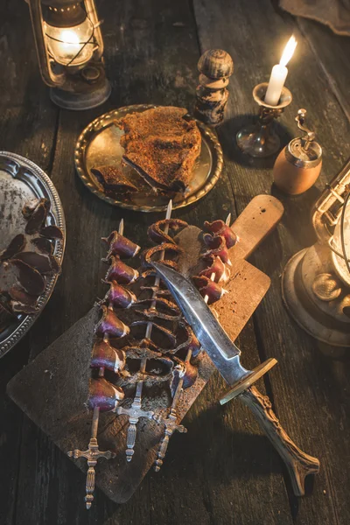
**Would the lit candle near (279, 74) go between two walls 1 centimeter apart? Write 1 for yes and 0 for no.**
0

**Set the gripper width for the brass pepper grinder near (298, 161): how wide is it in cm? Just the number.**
6.1

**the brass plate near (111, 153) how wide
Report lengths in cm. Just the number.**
21.3

